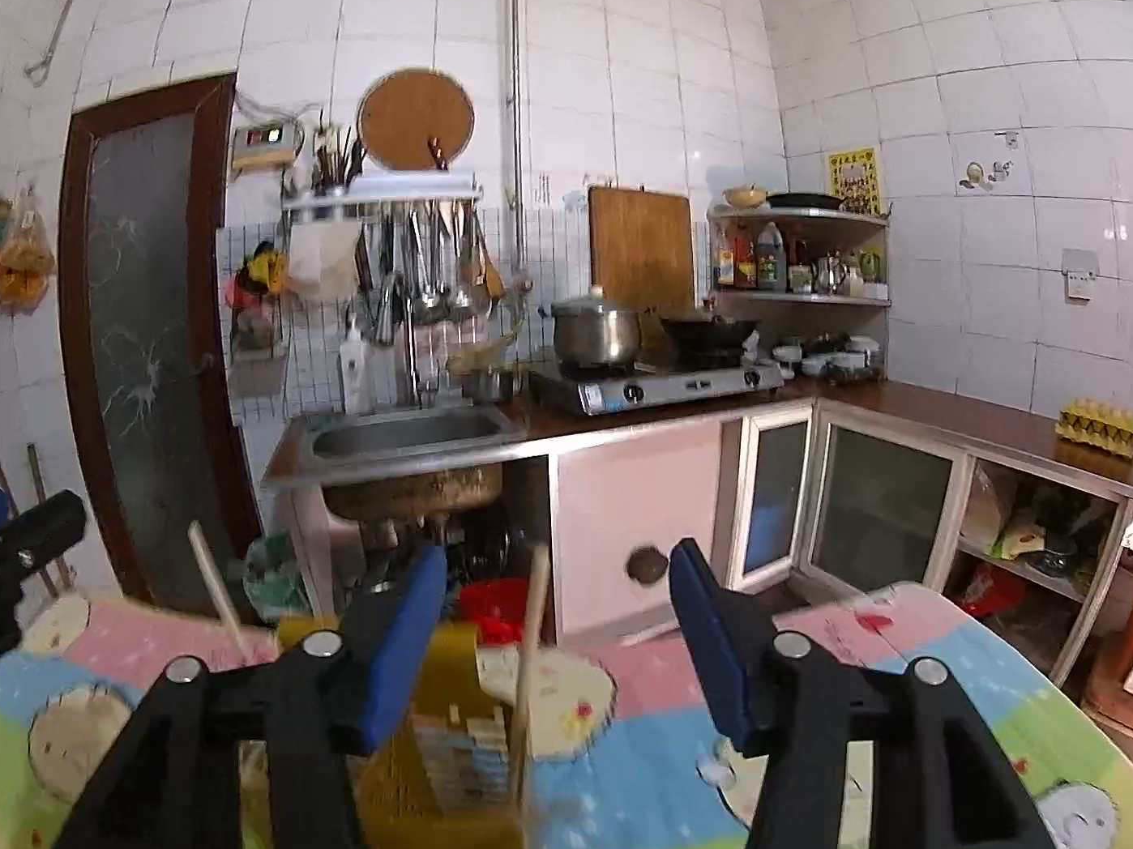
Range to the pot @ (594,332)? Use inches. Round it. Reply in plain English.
The estimated depth of the pot @ (594,332) from the camera is 50 in.

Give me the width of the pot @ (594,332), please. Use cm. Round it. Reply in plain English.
The width across the pot @ (594,332) works out to 23 cm.

